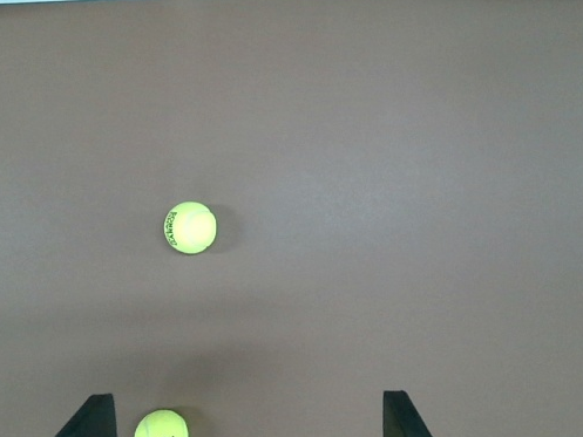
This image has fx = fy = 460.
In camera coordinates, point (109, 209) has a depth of 62 centimeters.
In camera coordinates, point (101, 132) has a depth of 62 centimeters.
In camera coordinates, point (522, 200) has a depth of 64 centimeters.
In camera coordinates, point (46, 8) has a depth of 63 centimeters.
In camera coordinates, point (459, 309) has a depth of 63 centimeters.
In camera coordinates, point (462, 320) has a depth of 63 centimeters.
